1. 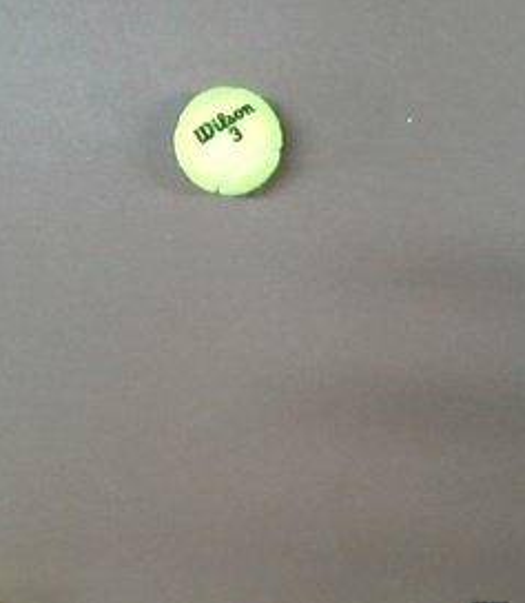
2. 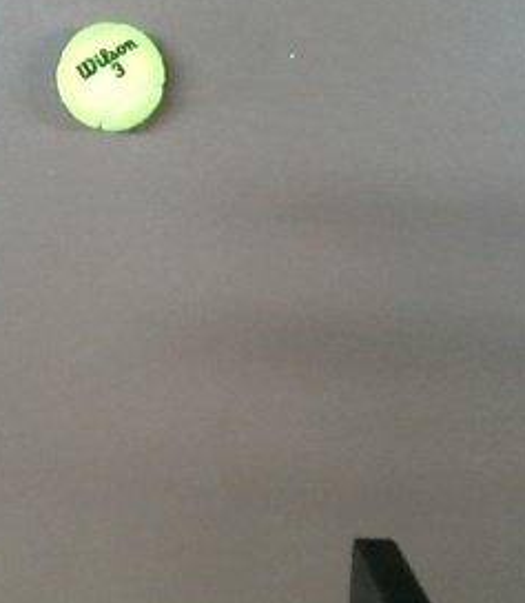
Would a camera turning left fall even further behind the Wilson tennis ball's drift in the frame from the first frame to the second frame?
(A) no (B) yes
(A) no
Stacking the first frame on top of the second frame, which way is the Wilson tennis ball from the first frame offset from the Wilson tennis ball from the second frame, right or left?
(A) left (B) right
(B) right
